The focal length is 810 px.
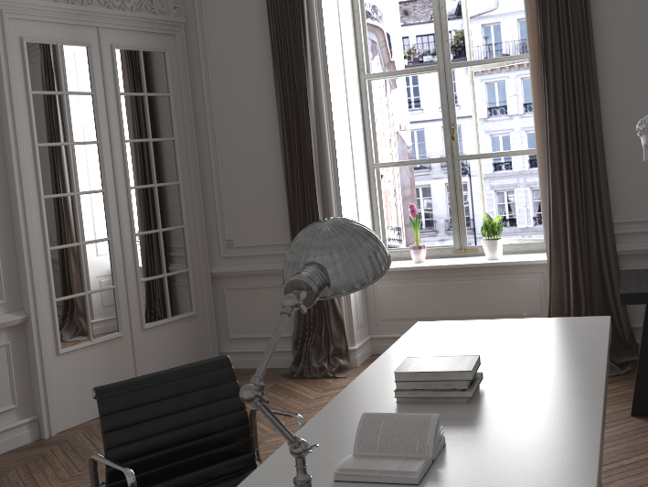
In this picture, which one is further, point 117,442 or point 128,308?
point 128,308

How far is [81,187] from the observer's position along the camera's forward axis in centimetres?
551

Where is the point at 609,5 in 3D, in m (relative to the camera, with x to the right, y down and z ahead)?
(1.90, -1.59, 5.20)

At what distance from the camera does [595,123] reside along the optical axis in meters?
5.24

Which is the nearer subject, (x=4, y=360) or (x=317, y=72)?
(x=4, y=360)

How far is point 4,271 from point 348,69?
2.92 m

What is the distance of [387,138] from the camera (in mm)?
9361

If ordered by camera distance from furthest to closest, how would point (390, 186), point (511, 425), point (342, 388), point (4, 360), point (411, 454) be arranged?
1. point (390, 186)
2. point (342, 388)
3. point (4, 360)
4. point (511, 425)
5. point (411, 454)

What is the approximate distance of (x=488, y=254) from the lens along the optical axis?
6.14 meters

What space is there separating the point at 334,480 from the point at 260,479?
202mm

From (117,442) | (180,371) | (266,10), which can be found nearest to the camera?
(117,442)

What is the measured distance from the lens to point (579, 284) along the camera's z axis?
539cm

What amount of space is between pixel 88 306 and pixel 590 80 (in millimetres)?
3666

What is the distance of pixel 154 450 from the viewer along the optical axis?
265 cm

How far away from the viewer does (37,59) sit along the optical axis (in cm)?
525

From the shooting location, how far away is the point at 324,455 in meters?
2.29

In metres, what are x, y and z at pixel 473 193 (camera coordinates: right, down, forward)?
(1.73, -0.57, 9.22)

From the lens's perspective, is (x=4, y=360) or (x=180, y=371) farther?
(x=4, y=360)

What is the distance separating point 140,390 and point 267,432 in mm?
2314

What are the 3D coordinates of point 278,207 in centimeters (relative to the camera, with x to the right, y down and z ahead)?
(-35, -28, 625)

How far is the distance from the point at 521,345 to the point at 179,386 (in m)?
1.36

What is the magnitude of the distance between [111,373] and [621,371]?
3.43 m

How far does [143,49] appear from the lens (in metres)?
5.93
